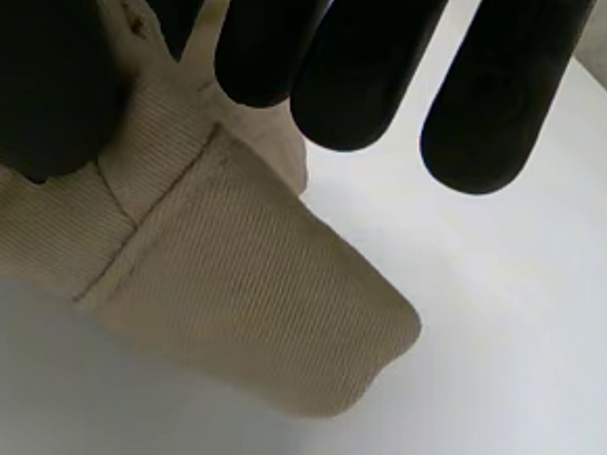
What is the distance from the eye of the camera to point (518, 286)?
27.3 centimetres

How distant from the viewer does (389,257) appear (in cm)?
23.6

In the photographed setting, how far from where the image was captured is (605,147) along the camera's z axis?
1.501 ft

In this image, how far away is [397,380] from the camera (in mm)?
200

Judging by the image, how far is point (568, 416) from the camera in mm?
237

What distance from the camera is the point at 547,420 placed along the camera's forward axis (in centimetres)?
22.8

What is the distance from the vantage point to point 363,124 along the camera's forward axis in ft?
0.412

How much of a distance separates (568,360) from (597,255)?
9.0 cm

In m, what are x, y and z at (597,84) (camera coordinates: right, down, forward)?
(0.195, -0.096, 0.563)

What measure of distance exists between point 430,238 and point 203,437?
0.124m

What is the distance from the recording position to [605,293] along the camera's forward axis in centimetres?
31.3

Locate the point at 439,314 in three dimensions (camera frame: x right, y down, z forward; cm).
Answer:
(3.7, 2.3, 23.2)

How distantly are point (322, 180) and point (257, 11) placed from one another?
4.58 inches

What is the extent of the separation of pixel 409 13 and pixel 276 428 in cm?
8.6

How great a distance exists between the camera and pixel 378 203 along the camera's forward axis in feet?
0.831

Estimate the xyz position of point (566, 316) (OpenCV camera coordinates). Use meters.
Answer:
(0.085, 0.028, 0.280)
